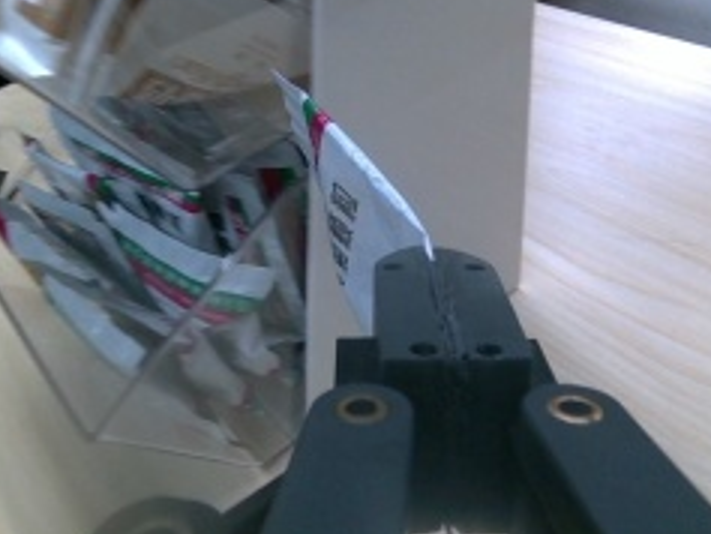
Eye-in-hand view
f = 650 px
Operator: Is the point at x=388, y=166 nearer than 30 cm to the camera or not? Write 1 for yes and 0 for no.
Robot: 1
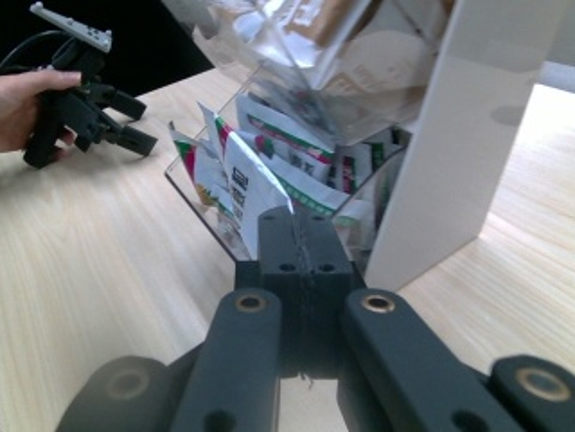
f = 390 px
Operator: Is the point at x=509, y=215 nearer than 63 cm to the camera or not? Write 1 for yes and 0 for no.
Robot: 1
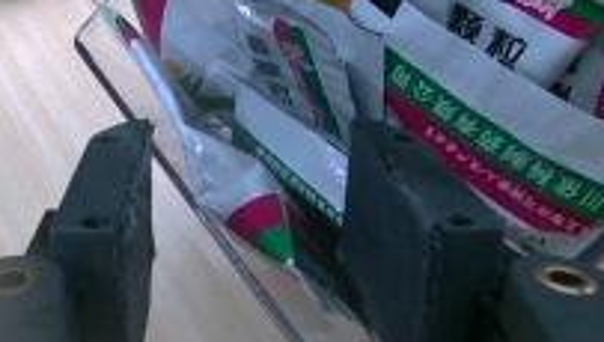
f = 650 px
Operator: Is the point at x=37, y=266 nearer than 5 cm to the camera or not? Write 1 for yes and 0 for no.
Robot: 0
